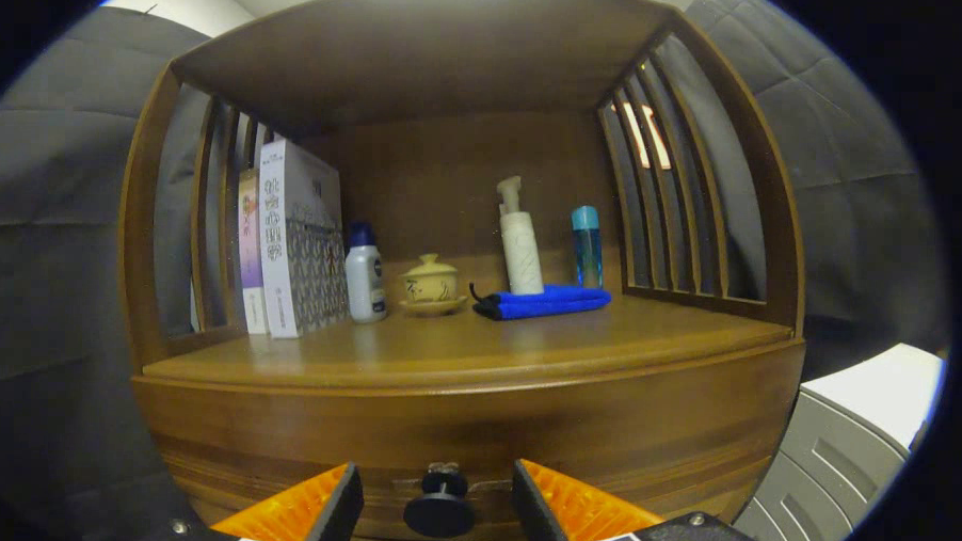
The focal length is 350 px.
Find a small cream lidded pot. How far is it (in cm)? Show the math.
Pixel: (431, 284)
Opposite edges: (402, 284), (459, 284)
Span in pixels = 459 − 402 = 57 px
True span ≈ 6.7 cm
Depth = focal length × true span ÷ span in pixels = 350 × 6.7 ÷ 57 = 41.1 cm
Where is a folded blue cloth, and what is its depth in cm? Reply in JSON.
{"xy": [546, 302], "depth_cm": 35.1}
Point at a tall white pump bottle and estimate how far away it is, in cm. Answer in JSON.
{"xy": [519, 240], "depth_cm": 42.5}
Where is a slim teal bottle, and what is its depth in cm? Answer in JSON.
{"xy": [587, 247], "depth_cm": 40.7}
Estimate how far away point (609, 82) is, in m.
0.340
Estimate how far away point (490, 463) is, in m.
0.187
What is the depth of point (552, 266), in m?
0.505
